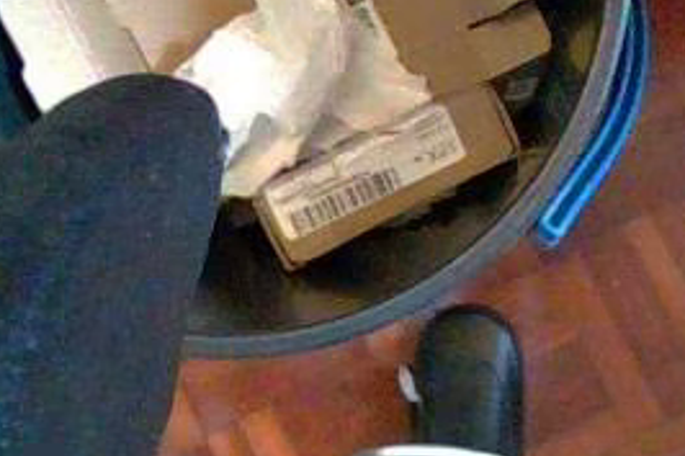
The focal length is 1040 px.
in the image, relative to the white tissue @ x=302, y=73, is the cardboard @ x=457, y=137 left or right? Answer: right
Would the gripper, opening to 9 cm, be too small for the cardboard @ x=457, y=137? Answer: No.
